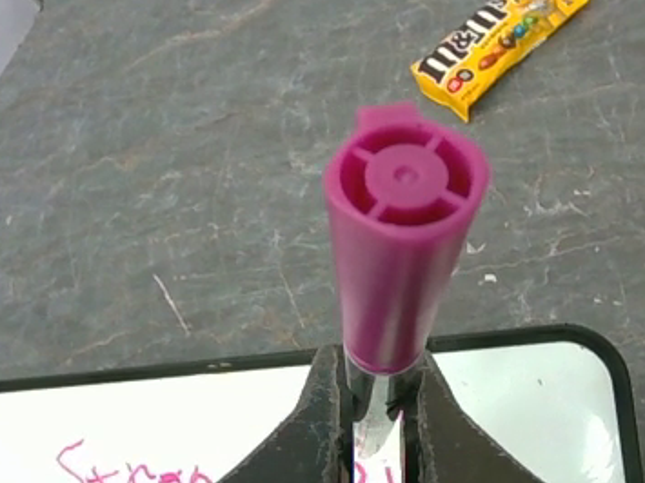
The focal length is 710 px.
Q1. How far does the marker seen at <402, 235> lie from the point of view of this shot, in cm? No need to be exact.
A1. 6 cm.

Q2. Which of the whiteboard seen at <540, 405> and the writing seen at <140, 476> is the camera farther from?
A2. The writing is the farther one.

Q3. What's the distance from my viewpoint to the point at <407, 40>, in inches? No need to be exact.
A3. Roughly 22 in.

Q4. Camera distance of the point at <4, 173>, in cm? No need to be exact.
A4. About 71 cm.

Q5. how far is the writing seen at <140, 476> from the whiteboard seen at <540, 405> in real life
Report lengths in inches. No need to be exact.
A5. Somewhere around 7 in.

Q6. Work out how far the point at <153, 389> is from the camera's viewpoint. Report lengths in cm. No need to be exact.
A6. That's 30 cm.

